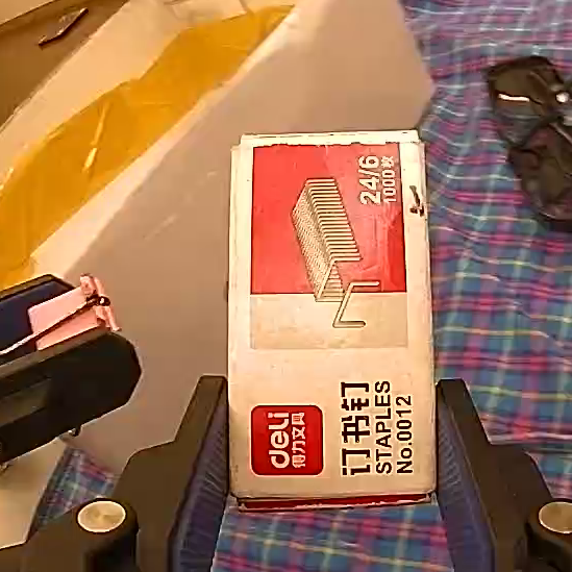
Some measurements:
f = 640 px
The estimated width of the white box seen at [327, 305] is 37 mm.
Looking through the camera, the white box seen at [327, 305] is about 115 mm away.
